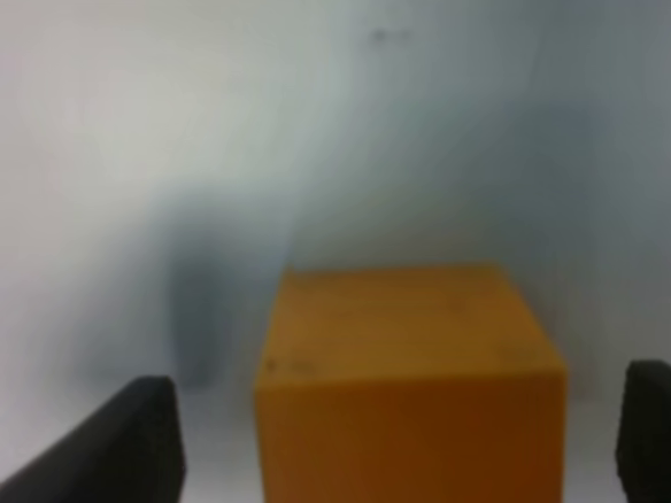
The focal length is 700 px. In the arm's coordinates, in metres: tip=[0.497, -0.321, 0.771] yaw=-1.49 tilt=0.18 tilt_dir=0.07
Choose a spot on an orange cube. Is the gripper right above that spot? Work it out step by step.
Orange cube: at (410, 366)
Spot straight below the gripper: (384, 402)
Gap right in the picture ≈ 0.001 m
Gap up in the picture ≈ 0.018 m
Picture right, in the arm's axes = (cos(yaw), sin(yaw)) = (cos(-1.49), sin(-1.49)) = (0.081, -0.997)
Picture up, in the arm's axes = (-sin(yaw), cos(yaw)) = (0.997, 0.081)
Move = gap right × picture right + gap up × picture up = 0.001 × (0.081, -0.997) + 0.018 × (0.997, 0.081) = (0.018, 0.000) m
Goal = tip + move = (0.497, -0.321) + (0.018, 0.000) = (0.515, -0.321) m
Distance to move = √(0.018² + 0.000²) = 0.018 m
Lined up (within 0.02 m)? 0.018 < 0.02, so yes
